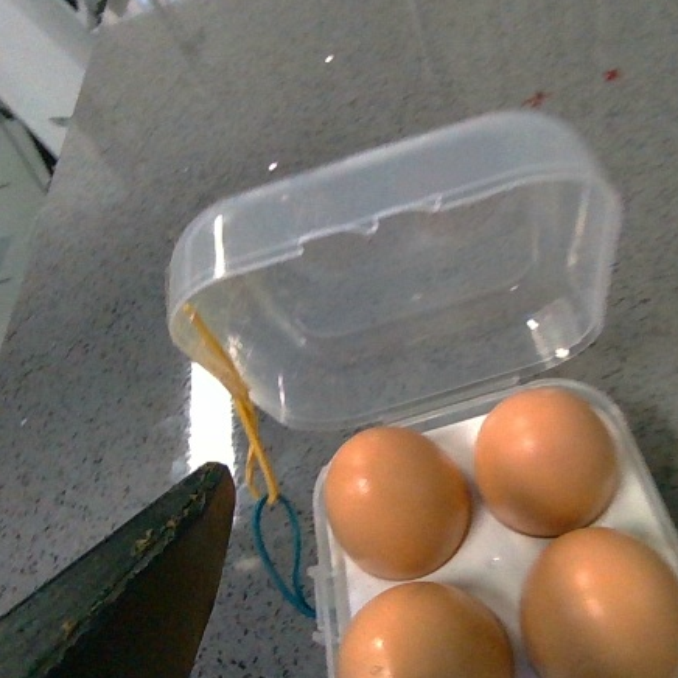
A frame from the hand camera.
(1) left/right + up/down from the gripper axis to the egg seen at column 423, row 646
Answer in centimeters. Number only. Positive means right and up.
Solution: [-0.8, -5.8]
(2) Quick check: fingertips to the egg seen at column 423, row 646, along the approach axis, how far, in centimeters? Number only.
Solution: 1.0
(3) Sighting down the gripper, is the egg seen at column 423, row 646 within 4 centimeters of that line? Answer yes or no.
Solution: no
